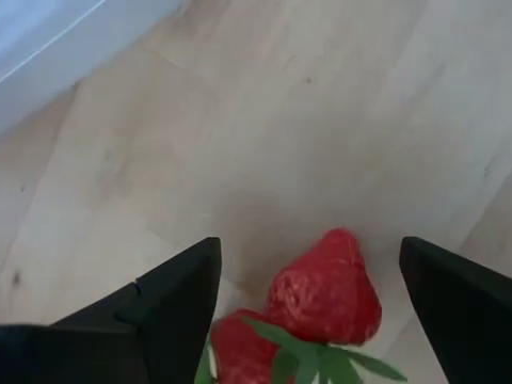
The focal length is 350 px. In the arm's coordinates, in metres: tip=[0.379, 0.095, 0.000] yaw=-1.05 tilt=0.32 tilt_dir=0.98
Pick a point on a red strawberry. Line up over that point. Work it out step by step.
Red strawberry: pixel (324, 293)
Spot straight below the gripper: (314, 255)
Offset right in the image ≈ 0.004 m
Offset up in the image ≈ -0.008 m
Image right, in the arm's axes = (cos(yaw), sin(yaw)) = (cos(-1.05), sin(-1.05)) = (0.498, -0.867)
Image up, in the arm's axes = (-sin(yaw), cos(yaw)) = (0.867, 0.498)
Move = offset right × image right + offset up × image up = 0.004 × (0.498, -0.867) + (-0.008) × (0.867, 0.498) = (-0.005, -0.007) m
Target = tip + move = (0.379, 0.095) + (-0.005, -0.007) = (0.374, 0.088) m
Length of the move = √((-0.005)² + (-0.007)²) = 0.009 m
Lined up already (within 0.02 m)? 0.009 < 0.02, so yes
